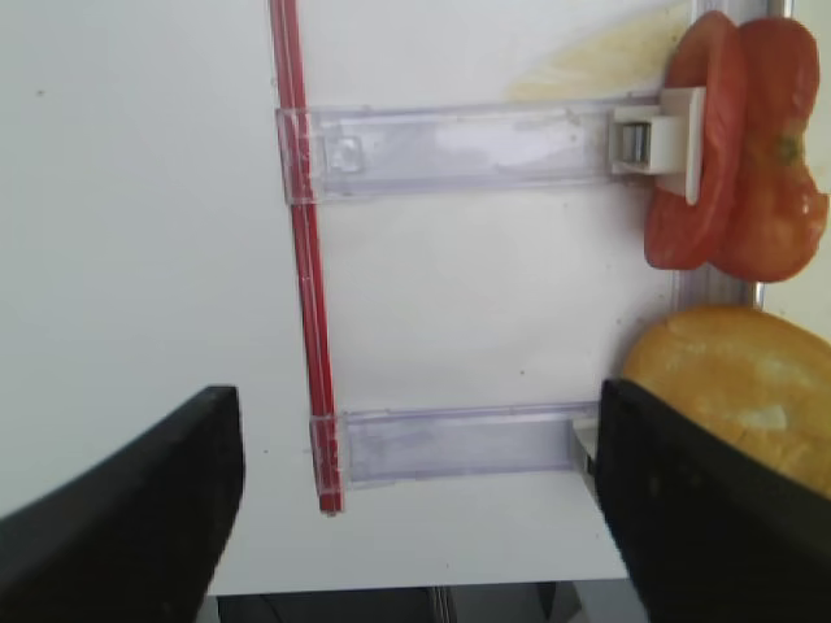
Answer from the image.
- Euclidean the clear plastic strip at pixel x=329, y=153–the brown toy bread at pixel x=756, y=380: 19 centimeters
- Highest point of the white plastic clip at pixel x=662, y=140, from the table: 5 centimeters
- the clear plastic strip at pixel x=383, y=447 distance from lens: 30 centimeters
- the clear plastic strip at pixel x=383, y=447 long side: 10 centimeters
